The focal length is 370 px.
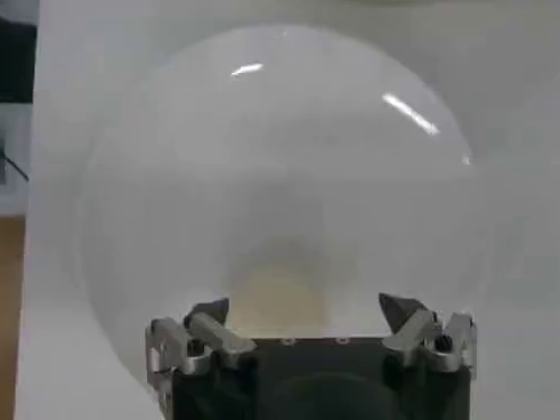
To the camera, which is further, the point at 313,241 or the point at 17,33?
the point at 17,33

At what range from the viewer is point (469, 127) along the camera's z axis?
32.4 cm

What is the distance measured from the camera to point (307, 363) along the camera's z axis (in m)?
0.125

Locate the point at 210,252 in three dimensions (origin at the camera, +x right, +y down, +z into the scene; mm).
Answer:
(-53, 33, 288)

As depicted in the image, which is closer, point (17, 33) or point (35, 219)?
point (35, 219)

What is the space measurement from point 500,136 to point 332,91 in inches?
6.23

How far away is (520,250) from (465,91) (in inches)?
5.80

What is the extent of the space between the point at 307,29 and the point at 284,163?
10.6 centimetres

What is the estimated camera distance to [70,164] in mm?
291

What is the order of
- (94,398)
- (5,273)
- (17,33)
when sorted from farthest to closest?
(5,273) > (17,33) > (94,398)

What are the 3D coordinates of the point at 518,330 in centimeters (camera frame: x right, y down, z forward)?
(20.1, 10.1, 30.4)

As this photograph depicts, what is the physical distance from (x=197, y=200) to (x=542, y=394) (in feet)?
1.065

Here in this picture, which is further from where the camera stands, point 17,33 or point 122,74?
point 17,33

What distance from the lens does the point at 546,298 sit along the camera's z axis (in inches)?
12.20

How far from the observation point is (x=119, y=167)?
27.5 centimetres

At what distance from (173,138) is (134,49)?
0.088 m

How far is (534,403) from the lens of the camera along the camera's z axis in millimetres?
297

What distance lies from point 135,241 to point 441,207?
0.796 ft

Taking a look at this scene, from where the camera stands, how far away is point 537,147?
32.8 centimetres

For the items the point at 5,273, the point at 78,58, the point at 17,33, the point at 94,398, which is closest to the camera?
the point at 94,398

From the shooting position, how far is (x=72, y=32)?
0.305 metres

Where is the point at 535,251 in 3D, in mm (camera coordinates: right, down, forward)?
(222, 36, 315)

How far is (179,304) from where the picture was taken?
280mm
